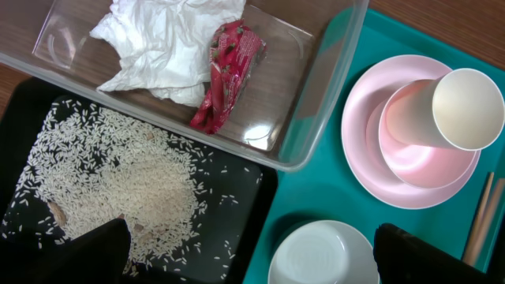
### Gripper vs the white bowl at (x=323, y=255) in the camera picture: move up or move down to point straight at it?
down

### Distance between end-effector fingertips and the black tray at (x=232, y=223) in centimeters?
21.5 cm

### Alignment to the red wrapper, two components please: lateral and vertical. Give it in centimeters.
1.5 cm to the left and 4.5 cm up

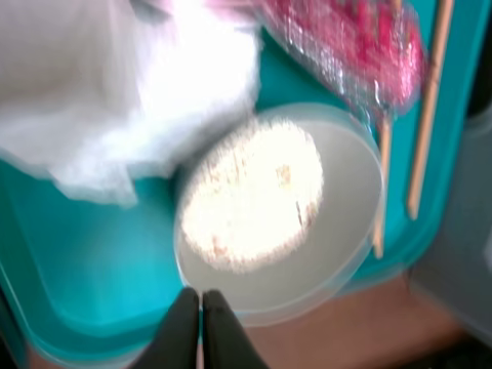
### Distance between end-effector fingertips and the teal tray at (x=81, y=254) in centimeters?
12.2 cm

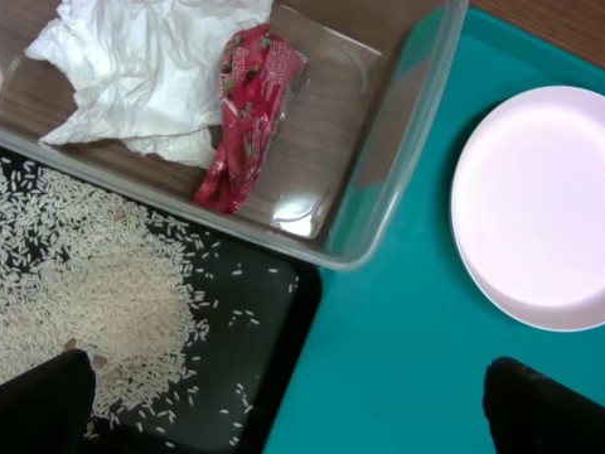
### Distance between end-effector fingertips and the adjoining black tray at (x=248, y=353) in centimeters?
21.4 cm

